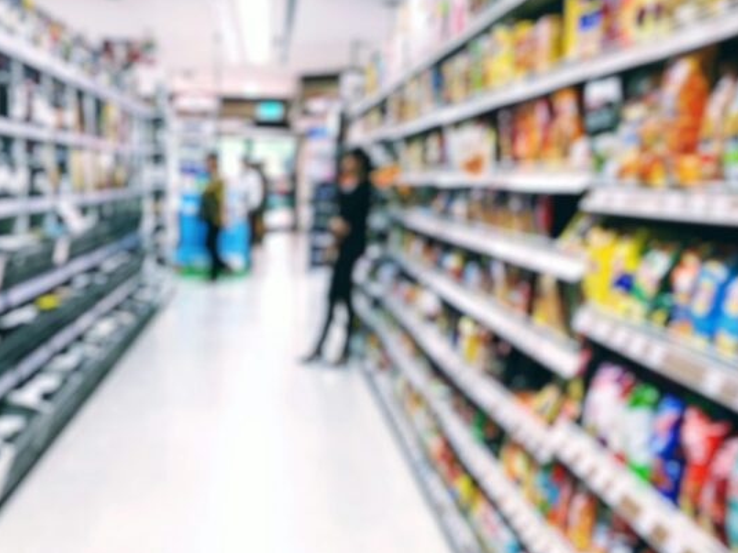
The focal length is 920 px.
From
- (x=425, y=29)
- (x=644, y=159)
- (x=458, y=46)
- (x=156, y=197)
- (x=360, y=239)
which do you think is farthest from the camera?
(x=156, y=197)

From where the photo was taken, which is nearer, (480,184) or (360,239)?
(480,184)

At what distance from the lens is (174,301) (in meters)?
11.3

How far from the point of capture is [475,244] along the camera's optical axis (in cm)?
385

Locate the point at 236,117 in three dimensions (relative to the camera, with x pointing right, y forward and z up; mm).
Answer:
(-3441, 24097, 4046)

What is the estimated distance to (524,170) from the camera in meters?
3.23

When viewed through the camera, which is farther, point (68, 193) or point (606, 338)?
point (68, 193)

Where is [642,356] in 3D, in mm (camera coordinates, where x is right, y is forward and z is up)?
(610, 2109, -183)

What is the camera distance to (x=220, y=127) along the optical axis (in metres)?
22.2

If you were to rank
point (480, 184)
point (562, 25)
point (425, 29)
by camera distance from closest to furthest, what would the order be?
point (562, 25), point (480, 184), point (425, 29)

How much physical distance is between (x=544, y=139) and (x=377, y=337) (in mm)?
4138

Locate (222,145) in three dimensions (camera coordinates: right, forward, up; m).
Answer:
(-3.86, 24.43, 3.40)

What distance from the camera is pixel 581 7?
2.77 meters

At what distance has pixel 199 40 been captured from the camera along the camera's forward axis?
641 inches

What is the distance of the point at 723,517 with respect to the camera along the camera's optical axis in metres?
1.79

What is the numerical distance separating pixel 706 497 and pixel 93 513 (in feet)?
9.53

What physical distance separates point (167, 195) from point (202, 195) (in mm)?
607

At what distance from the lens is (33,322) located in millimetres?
5019

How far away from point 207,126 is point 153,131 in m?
4.21

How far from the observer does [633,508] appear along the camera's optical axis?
2080mm

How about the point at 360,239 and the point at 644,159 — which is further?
the point at 360,239

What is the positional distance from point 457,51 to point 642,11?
253cm

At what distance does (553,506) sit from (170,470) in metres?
2.46
